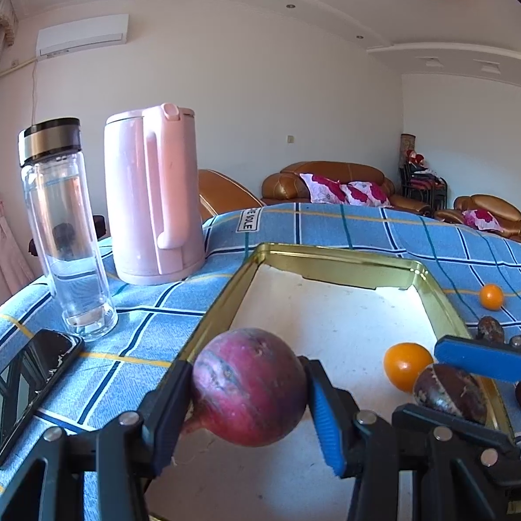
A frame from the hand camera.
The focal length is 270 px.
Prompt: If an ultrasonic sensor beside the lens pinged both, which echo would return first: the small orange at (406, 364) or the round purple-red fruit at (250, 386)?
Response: the round purple-red fruit

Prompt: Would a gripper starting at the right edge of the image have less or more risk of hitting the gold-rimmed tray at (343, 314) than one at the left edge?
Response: more

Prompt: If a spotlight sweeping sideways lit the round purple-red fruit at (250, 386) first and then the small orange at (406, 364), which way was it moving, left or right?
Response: right

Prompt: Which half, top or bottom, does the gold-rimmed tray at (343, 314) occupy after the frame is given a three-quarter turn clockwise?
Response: top

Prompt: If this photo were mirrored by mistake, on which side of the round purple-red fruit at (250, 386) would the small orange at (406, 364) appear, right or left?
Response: left

